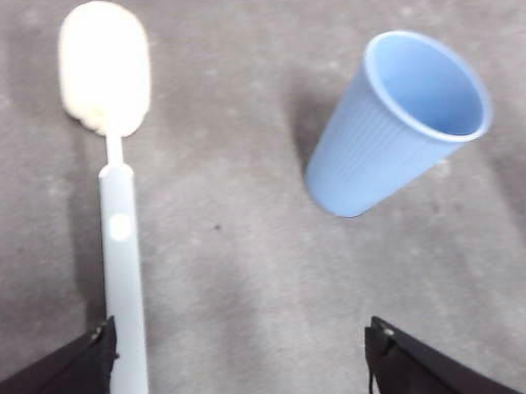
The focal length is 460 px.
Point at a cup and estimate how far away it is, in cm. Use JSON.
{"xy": [414, 102], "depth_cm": 31.3}
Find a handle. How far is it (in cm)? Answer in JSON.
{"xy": [128, 384], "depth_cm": 23.1}
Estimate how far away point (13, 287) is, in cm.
24.8
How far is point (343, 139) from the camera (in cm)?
29.3
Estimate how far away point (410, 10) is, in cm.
52.7
